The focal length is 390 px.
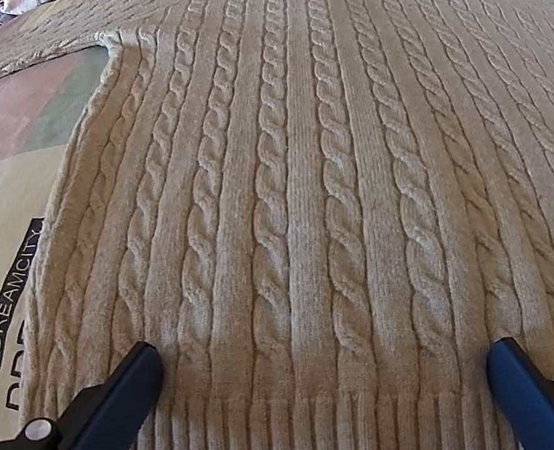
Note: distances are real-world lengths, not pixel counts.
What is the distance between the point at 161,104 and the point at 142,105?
1.1cm

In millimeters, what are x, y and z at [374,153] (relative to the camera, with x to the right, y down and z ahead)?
(38, -28, 147)

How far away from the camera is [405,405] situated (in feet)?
0.308

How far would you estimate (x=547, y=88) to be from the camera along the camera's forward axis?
172mm

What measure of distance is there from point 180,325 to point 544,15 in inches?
13.42

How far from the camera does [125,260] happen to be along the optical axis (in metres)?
0.131

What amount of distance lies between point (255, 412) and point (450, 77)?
179 mm

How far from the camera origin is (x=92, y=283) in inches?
4.98

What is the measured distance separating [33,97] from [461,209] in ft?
0.880

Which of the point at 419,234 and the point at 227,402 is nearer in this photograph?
the point at 227,402

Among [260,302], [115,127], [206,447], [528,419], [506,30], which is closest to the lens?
[528,419]

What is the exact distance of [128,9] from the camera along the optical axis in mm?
267

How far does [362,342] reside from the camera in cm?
10.6

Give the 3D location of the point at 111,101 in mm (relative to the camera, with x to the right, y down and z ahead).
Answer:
(-88, -65, 185)

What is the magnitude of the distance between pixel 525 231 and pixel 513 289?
0.027m

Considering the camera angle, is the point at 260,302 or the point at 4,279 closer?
the point at 260,302

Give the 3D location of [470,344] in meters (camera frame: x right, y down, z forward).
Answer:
(0.056, 0.035, 0.100)

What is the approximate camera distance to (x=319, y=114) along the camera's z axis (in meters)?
0.163

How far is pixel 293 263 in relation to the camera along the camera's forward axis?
12.3 centimetres

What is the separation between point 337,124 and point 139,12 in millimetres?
209

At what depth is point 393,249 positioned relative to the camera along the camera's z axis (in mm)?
122

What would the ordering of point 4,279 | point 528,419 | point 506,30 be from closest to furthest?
point 528,419
point 4,279
point 506,30

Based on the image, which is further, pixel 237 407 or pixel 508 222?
pixel 508 222
